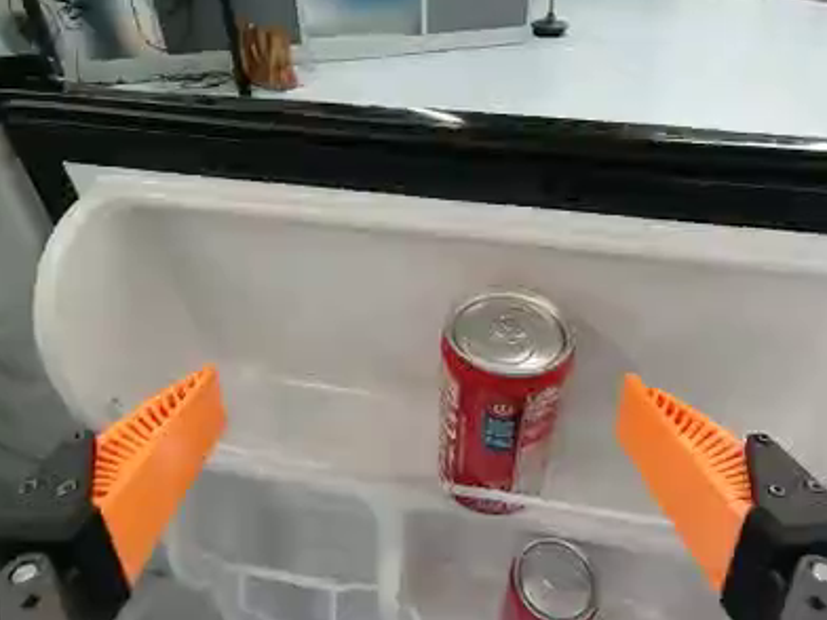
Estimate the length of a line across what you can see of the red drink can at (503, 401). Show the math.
Physical span ≈ 4.9 cm
Edges: (442, 400), (558, 402)
Span in the image = √((558 - 442)² + (402 - 400)²) = 116 px
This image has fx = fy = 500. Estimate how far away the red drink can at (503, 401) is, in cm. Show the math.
Distance from the camera = focal length × physical span / span in the image = 500 × 4.9 / 116 = 21.1 cm
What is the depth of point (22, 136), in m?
0.242
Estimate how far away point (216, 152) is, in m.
0.226
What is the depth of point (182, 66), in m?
3.092
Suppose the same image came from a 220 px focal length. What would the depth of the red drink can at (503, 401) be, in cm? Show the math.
Distance from the camera = focal length × physical span / span in the image = 220 × 4.9 / 116 = 9.3 cm
